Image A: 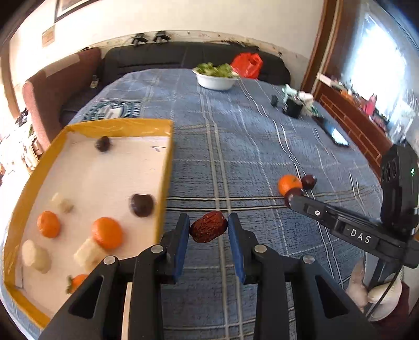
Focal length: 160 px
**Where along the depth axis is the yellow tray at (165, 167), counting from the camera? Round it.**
0.18 m

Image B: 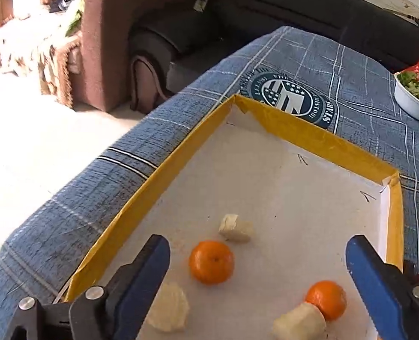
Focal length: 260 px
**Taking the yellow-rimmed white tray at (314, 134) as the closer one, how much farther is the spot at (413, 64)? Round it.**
0.75 m

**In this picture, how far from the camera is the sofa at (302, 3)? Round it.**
1.17 m

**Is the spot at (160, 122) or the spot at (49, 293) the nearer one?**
the spot at (49, 293)

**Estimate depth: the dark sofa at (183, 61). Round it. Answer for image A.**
1.12 m

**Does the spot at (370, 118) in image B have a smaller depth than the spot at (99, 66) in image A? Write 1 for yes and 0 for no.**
1

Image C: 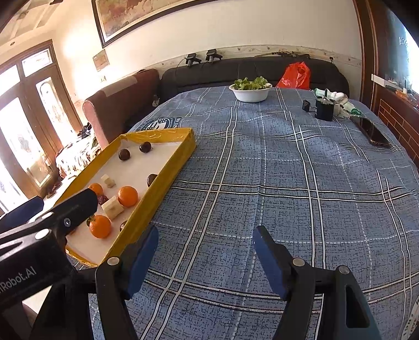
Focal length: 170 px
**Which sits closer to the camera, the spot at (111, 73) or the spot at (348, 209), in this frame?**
the spot at (348, 209)

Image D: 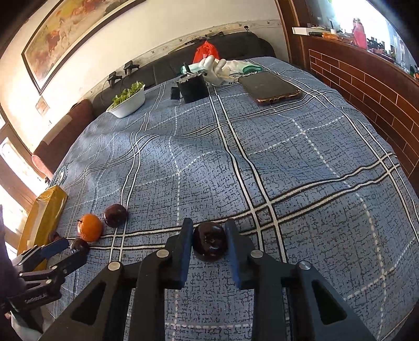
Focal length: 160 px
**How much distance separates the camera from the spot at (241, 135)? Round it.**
0.18 m

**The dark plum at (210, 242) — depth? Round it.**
0.10 m

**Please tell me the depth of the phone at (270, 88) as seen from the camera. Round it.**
0.22 m

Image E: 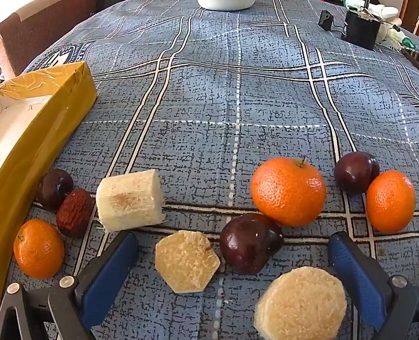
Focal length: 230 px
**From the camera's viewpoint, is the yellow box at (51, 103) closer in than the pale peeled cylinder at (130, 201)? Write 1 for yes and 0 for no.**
0

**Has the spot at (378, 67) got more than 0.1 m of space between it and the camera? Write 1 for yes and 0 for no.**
1

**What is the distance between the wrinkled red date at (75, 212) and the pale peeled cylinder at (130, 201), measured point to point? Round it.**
0.04 m

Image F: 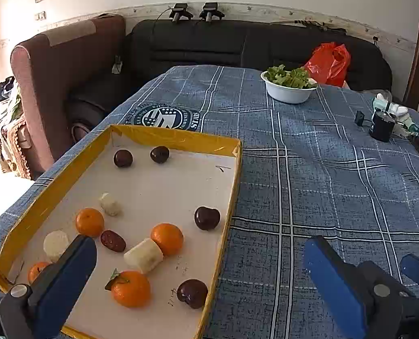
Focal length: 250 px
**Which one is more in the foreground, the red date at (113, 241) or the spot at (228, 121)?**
the red date at (113, 241)

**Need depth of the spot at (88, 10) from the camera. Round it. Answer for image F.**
1.61 m

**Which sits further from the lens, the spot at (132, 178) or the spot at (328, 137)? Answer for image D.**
the spot at (132, 178)

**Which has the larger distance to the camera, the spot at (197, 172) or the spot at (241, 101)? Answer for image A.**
the spot at (241, 101)

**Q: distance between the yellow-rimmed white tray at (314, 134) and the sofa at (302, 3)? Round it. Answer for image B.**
1.30 m

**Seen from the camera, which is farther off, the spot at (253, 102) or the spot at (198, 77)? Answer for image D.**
the spot at (198, 77)

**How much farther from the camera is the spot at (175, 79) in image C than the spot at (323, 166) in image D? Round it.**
1.39 m

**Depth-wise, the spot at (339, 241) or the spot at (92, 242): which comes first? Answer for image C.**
the spot at (339, 241)

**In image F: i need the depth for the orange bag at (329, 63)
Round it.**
1.02 m

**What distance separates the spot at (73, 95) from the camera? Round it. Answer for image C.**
2.20 m

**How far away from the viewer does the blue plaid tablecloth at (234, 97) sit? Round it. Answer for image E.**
0.17 m

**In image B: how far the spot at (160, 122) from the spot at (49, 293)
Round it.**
0.22 m

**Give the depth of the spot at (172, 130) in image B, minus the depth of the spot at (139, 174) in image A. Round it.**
0.09 m

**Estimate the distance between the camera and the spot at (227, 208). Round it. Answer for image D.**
0.14 m

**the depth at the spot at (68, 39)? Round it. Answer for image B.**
1.24 m

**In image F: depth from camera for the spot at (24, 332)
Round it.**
0.04 m

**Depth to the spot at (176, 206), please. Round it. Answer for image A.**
0.19 m

